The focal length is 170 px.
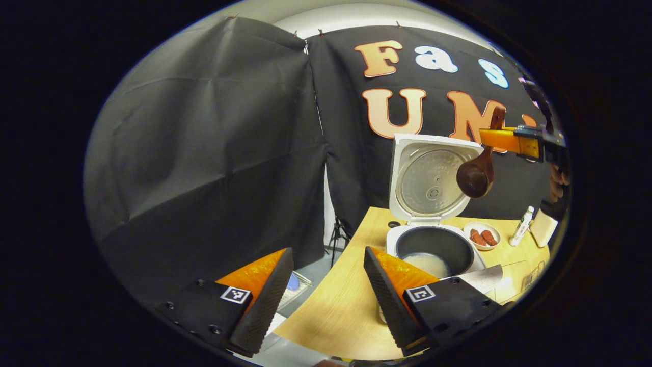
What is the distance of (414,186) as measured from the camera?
0.360 meters

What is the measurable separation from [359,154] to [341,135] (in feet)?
0.574

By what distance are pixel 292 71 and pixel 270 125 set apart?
0.445 metres

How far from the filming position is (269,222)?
2.175 ft

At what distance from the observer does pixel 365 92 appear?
769 mm

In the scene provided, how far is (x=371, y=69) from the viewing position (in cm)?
68.8

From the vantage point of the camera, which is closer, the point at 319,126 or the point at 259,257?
the point at 259,257

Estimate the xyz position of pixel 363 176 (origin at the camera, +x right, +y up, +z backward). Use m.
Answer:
(0.239, 0.071, -1.026)

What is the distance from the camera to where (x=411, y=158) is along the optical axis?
0.325 meters

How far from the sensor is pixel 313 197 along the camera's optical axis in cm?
100.6

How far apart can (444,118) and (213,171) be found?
0.996 metres

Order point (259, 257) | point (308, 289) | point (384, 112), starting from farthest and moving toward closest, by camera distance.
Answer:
1. point (308, 289)
2. point (384, 112)
3. point (259, 257)

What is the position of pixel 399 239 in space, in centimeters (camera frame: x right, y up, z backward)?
(18.0, -14.8, -35.3)

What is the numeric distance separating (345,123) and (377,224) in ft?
2.231

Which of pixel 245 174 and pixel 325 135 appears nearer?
pixel 245 174

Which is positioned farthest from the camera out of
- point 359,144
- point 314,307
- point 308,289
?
point 308,289

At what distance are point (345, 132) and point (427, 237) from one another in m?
0.802

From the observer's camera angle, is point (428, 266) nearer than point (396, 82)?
Yes

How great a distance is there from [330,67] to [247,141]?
817 millimetres

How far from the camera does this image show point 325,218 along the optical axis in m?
1.306

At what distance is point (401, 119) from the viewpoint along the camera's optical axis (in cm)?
72.1

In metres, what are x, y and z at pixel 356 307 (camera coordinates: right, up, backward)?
(0.078, -0.349, -0.301)

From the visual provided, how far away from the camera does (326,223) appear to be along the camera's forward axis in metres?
1.330
